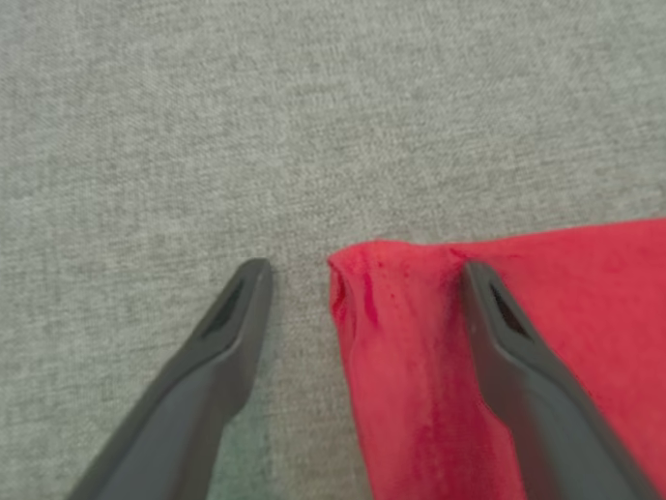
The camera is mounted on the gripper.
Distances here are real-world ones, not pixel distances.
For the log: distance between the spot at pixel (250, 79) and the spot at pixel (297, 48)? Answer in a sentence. The distance is about 0.013 m.
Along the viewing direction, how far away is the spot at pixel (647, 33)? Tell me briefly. 0.107 m.
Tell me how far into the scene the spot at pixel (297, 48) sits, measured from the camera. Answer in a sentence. The depth is 0.111 m.
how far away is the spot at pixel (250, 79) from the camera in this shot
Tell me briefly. 0.110 m.
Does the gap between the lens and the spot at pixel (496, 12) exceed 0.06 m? yes
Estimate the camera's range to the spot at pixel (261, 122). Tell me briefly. Close to 0.107 m.
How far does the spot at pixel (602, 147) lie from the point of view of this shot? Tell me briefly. Somewhere near 0.101 m.
